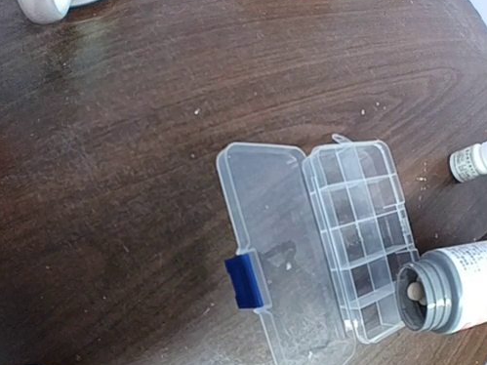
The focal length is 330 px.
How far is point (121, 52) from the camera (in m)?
0.168
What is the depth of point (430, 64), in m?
0.300
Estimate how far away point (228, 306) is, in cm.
17.5
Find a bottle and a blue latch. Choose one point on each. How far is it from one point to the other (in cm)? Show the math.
Bottle: at (463, 286), depth ≈ 15.7 cm
Blue latch: at (239, 266), depth ≈ 14.5 cm
Offset across the image ≈ 11.9 cm
Depth offset = 15.7 - 14.5 = 1.2 cm
Total distance = √(offset across the image² + depth offset²) = √(11.9² + 1.2²) = 12.0 cm
